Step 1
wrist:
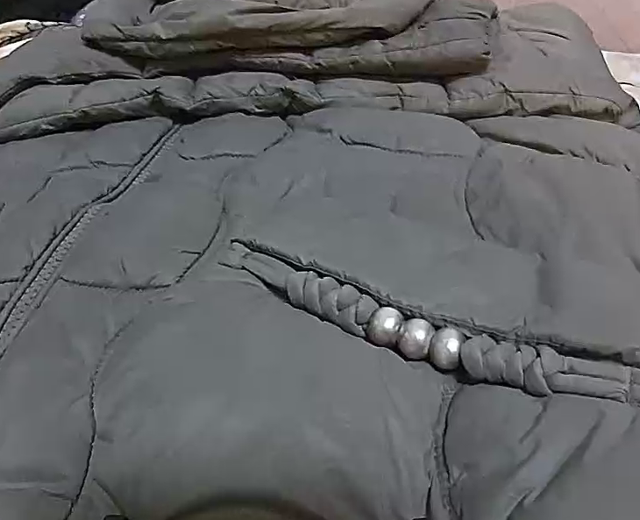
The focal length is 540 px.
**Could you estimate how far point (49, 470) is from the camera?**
Around 10.7 cm

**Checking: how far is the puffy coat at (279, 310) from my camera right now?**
Around 15.3 cm

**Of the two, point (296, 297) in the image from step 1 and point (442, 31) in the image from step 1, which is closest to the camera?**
Point (296, 297) in the image from step 1

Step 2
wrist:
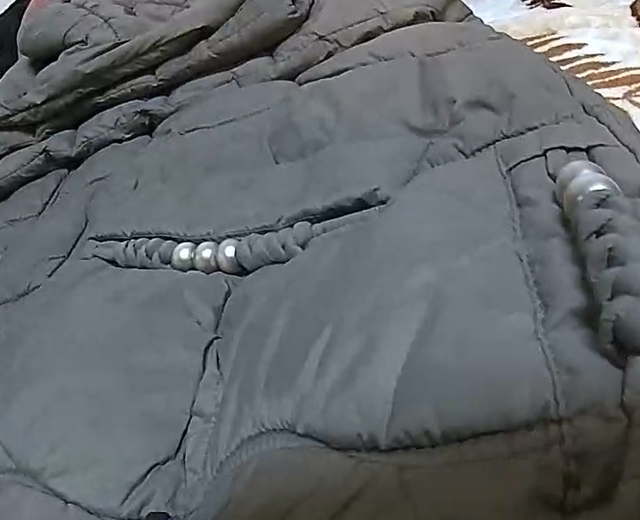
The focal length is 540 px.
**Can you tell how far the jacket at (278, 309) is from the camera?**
Around 13.5 cm

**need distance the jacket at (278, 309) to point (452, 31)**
Around 18.2 cm

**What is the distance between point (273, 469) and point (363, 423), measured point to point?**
Around 1.9 cm

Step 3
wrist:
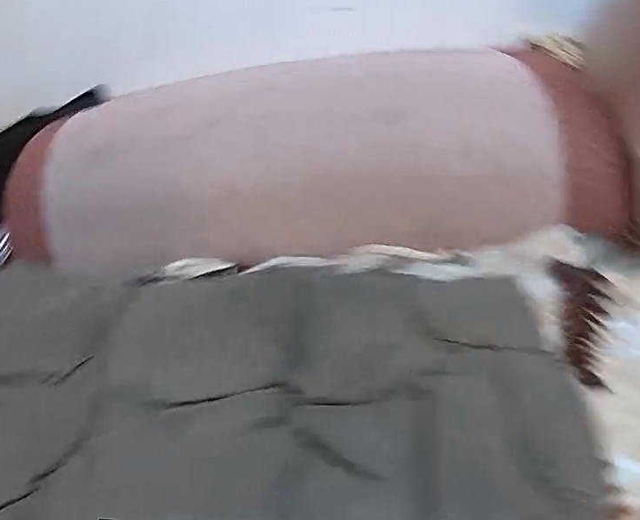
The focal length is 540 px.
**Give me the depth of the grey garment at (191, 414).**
Around 22.2 cm

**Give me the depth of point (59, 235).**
Around 63.1 cm

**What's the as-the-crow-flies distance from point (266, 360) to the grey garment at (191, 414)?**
Around 4.5 cm

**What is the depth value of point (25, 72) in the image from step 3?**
Around 83.6 cm

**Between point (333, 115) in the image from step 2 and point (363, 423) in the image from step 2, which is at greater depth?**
Point (333, 115) in the image from step 2

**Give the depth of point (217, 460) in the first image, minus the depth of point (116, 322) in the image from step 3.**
-16.4 cm

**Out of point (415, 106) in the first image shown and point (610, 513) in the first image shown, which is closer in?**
Point (610, 513) in the first image shown

